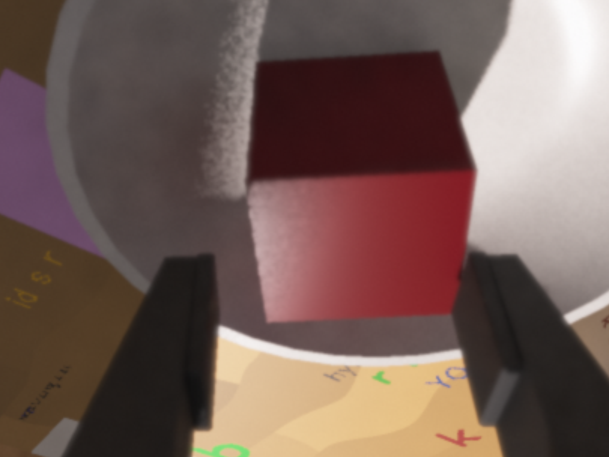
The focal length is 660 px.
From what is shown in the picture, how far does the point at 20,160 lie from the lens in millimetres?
130

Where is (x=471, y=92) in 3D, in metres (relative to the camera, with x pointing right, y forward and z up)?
(0.030, 0.115, 0.024)

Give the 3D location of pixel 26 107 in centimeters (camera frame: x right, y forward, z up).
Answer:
(-5.2, 12.1, 2.3)

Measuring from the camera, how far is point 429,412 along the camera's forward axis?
202 millimetres

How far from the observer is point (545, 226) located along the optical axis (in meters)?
0.129

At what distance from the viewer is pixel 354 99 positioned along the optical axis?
0.326 feet

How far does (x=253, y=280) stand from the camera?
13.3 centimetres

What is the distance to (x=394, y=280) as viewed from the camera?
0.335 ft

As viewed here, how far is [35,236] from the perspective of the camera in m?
0.146

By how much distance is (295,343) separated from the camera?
5.33 inches
